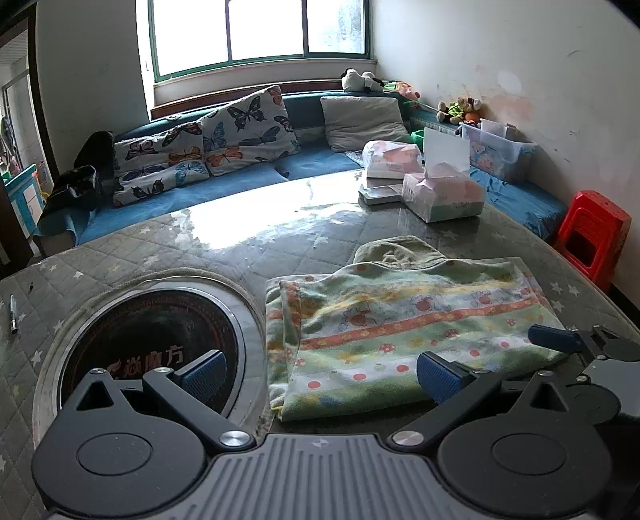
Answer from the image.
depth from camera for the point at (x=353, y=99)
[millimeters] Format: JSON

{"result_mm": 1778}

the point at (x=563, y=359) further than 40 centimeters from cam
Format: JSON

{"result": false}

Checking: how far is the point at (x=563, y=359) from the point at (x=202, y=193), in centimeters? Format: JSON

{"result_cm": 151.2}

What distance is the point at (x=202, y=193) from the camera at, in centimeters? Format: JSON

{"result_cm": 136.1}

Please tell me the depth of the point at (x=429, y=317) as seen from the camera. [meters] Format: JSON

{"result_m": 0.264}

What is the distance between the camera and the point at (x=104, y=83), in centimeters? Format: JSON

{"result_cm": 118.8}

